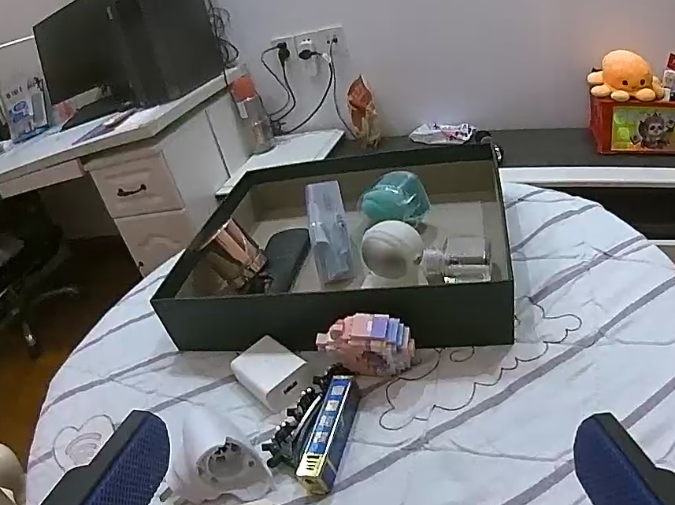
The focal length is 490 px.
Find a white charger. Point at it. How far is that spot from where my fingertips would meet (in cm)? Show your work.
Where the fingertips would meet: pixel (372, 414), depth ≈ 12.9 cm
White charger: pixel (269, 371), depth ≈ 32.9 cm
Forward = object depth - fingertip depth = 32.9 - 12.9 = 20.0 cm
Right of the fingertips ≈ -6.9 cm
Down from the fingertips ≈ 2.7 cm
Distance = √(forward² + right² + down²) = √(20.0² + (-6.9)² + 2.7²) = 21.3 cm
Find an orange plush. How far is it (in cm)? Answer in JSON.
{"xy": [624, 76], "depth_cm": 105.5}
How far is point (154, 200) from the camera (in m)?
1.260
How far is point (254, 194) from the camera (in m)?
0.549
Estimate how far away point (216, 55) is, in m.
1.407
